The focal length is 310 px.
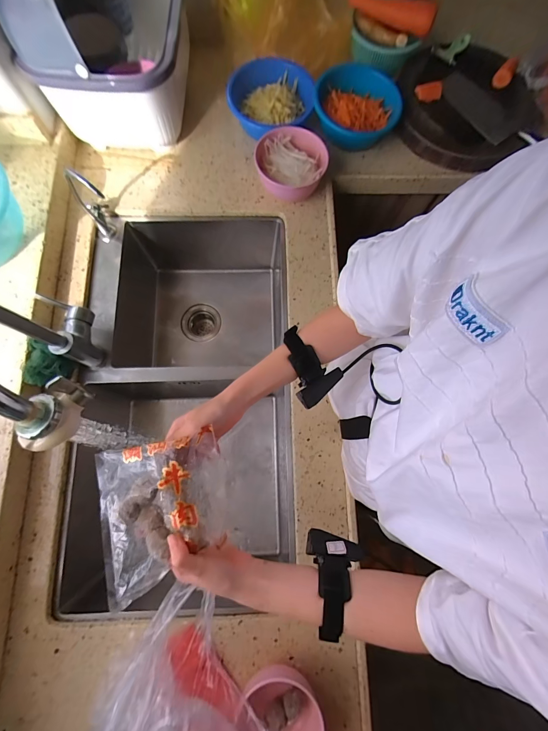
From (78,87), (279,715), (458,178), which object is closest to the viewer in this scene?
(279,715)

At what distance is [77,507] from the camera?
0.581 m

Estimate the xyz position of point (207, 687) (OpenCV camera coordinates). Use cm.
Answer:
(-9.0, 43.5, 41.4)

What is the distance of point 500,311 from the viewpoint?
0.693 feet

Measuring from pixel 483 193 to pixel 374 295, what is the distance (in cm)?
13.1

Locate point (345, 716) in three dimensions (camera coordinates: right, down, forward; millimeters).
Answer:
(114, 562, 491)

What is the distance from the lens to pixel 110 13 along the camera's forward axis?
63.6cm

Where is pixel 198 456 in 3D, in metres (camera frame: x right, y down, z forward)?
(-0.089, 0.106, 0.359)

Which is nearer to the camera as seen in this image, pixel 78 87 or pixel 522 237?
pixel 522 237

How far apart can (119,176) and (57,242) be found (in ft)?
0.698

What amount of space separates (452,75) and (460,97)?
0.288 ft

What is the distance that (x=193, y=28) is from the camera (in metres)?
0.797

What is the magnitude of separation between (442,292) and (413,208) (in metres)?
0.724

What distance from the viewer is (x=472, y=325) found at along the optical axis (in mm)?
223

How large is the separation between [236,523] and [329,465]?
0.319 metres

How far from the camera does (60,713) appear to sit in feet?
1.579

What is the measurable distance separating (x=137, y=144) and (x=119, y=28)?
0.218m

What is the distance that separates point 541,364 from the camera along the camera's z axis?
0.191 m

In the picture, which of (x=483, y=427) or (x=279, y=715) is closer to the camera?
(x=483, y=427)

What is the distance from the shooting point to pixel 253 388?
0.400 metres

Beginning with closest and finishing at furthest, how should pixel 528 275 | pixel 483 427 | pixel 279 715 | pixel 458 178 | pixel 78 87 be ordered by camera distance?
pixel 528 275, pixel 483 427, pixel 279 715, pixel 78 87, pixel 458 178

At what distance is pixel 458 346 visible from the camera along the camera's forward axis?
0.242 meters

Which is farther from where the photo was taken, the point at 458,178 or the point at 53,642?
the point at 458,178
